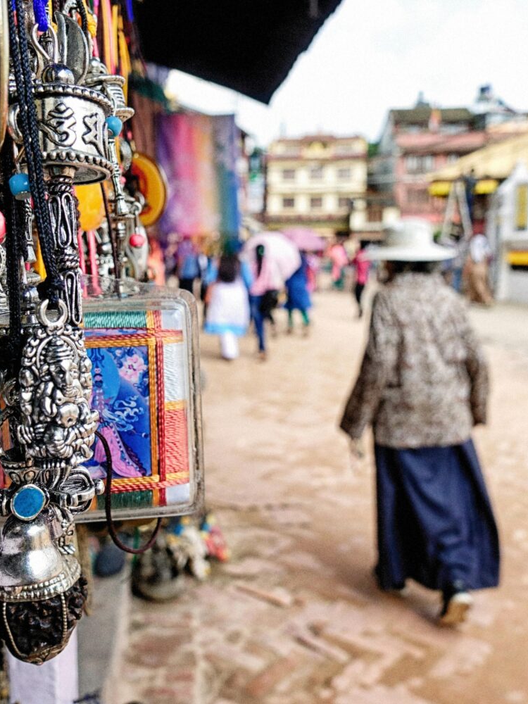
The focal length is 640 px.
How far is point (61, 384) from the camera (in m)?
0.64
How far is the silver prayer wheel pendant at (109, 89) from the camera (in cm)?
79.0
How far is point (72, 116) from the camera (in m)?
0.66
